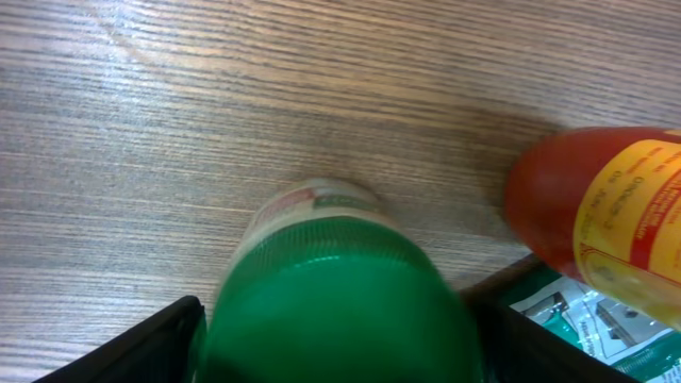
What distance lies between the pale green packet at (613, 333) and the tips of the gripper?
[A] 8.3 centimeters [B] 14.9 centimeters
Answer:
B
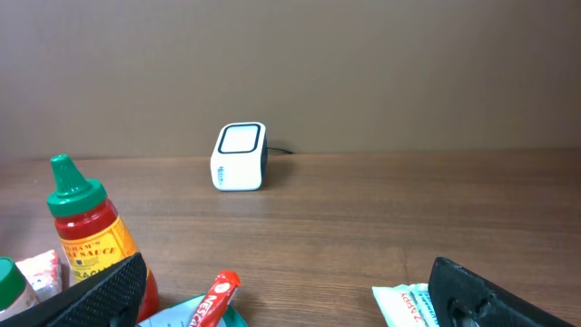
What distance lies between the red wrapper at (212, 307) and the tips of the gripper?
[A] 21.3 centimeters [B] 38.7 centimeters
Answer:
A
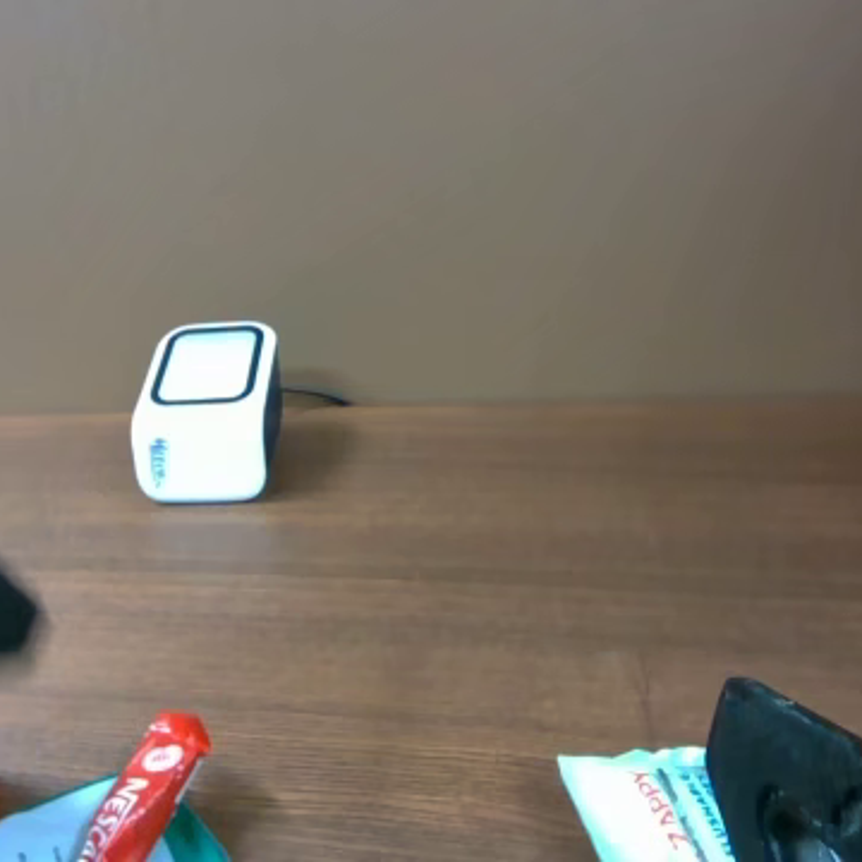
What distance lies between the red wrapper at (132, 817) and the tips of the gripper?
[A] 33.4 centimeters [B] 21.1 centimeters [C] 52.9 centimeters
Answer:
B
